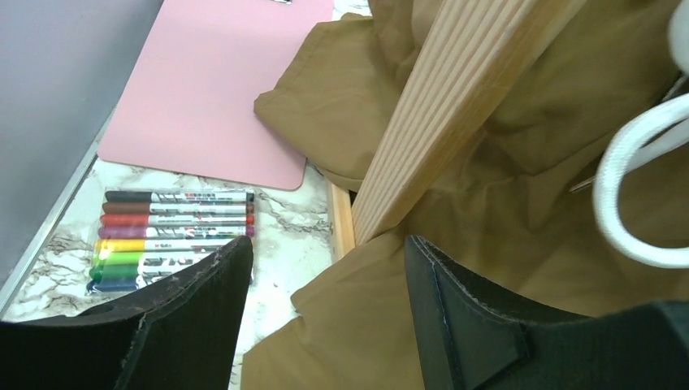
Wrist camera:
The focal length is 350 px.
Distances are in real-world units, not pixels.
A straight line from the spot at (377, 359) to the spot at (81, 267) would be 28 centimeters long.
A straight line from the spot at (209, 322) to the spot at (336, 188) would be 25 centimeters long.
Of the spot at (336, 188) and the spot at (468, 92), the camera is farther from the spot at (336, 188).
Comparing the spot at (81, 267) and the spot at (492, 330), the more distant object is the spot at (81, 267).
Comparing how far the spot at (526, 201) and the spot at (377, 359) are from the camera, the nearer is the spot at (526, 201).
